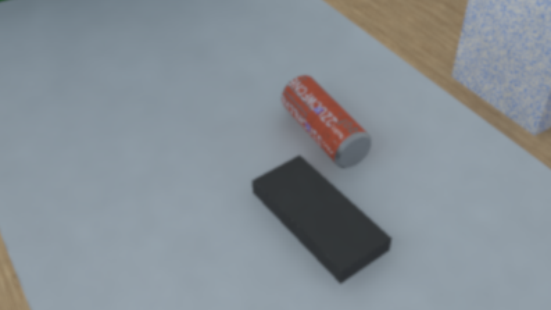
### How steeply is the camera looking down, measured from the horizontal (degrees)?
44

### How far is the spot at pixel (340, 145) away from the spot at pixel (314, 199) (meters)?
0.074

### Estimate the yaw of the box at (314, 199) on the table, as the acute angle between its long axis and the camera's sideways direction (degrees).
53

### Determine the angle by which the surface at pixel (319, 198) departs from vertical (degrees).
90

